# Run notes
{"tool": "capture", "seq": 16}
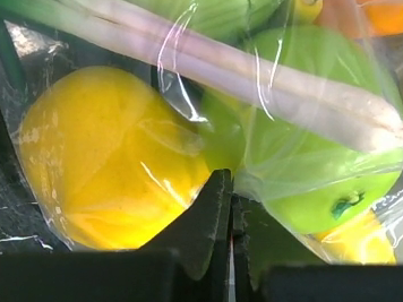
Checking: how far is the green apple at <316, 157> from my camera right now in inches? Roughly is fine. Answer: 5 inches.
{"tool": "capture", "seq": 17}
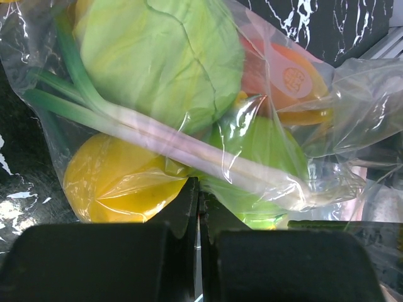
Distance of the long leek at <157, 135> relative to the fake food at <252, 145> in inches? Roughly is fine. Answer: 2 inches.
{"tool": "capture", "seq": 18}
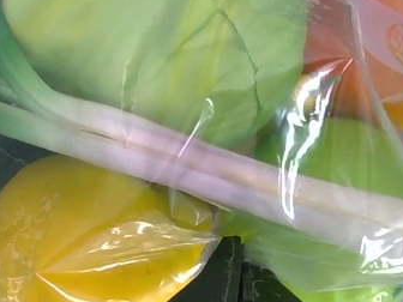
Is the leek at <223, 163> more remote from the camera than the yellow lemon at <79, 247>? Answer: Nope.
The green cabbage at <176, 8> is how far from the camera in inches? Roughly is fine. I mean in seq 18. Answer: 5 inches.
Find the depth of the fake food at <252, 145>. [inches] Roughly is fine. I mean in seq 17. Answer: 5 inches.
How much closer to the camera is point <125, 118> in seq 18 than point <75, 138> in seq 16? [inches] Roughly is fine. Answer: 2 inches.
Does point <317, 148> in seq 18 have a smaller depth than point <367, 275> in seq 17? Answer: Nope.
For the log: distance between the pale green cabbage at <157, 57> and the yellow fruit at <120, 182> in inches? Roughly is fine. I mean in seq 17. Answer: 3 inches.
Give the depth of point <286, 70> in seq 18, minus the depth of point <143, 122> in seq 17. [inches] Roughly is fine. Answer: 1 inch.
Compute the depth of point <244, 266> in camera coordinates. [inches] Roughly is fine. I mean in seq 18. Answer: 4 inches.
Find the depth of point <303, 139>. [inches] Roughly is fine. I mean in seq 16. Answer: 5 inches.
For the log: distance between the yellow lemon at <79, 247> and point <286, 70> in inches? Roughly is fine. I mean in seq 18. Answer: 3 inches.
